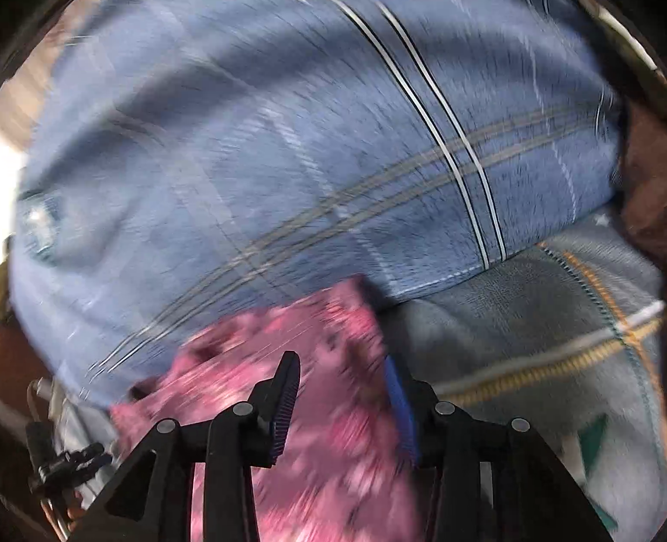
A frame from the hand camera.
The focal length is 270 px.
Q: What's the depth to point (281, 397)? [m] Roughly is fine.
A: roughly 0.08 m
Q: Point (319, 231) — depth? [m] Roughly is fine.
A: roughly 0.17 m
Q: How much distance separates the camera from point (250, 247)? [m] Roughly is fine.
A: roughly 0.18 m
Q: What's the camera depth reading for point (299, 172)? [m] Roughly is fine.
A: roughly 0.15 m
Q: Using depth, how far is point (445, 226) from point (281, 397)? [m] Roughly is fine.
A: roughly 0.14 m
